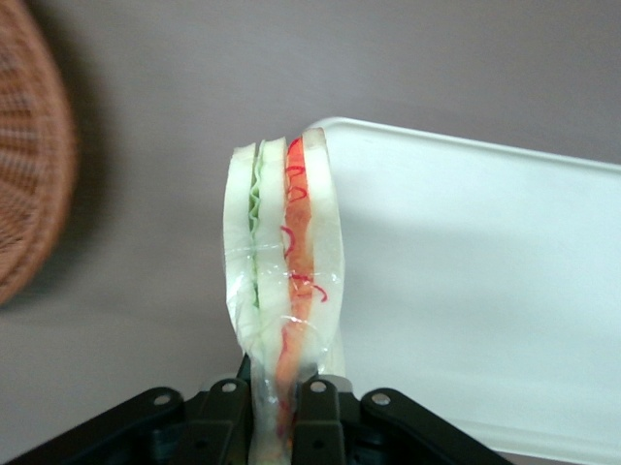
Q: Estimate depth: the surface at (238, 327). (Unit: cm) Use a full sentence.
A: The surface at (238, 327) is at a depth of 13.9 centimetres.
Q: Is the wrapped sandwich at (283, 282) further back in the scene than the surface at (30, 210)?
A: No.
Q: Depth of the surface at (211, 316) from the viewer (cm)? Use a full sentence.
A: The depth of the surface at (211, 316) is 33.2 centimetres.
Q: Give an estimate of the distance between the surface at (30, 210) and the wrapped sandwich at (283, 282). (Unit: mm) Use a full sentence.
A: The vector from the surface at (30, 210) to the wrapped sandwich at (283, 282) has a length of 264 millimetres.
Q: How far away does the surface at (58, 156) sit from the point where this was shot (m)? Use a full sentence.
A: The depth of the surface at (58, 156) is 0.241 metres.
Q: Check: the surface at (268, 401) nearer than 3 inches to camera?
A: No.
